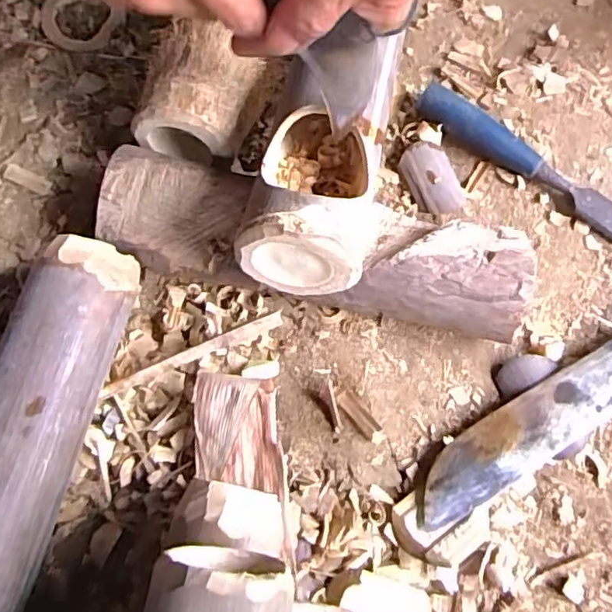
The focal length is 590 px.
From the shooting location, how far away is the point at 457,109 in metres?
0.415

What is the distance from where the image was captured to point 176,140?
0.405 meters

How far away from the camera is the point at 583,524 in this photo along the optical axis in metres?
0.357

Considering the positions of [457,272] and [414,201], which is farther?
[414,201]

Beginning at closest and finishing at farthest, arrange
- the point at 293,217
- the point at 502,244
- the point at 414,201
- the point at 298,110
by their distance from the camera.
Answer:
1. the point at 293,217
2. the point at 298,110
3. the point at 502,244
4. the point at 414,201

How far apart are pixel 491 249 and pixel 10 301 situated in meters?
0.317

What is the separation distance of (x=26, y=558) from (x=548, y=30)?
0.512m

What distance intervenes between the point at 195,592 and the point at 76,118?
0.354 metres

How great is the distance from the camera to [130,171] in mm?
369

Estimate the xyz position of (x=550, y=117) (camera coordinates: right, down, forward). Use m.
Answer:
(0.190, -0.146, 0.442)

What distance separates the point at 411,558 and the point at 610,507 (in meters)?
0.125

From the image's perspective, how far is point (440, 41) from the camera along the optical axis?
1.528ft

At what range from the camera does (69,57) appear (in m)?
0.466

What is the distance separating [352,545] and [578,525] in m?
0.135

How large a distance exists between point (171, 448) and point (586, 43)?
1.480 ft

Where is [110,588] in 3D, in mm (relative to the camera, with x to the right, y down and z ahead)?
(-111, 159, 357)

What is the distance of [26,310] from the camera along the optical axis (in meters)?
0.338

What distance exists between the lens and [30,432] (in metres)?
0.319

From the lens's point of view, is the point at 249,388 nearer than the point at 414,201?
Yes

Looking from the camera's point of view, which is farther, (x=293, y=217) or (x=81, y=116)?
(x=81, y=116)

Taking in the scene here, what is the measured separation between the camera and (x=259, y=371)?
391 millimetres

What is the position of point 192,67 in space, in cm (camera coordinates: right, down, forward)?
(-7.2, -15.1, 36.6)

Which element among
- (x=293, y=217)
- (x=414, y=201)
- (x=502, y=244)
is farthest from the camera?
(x=414, y=201)
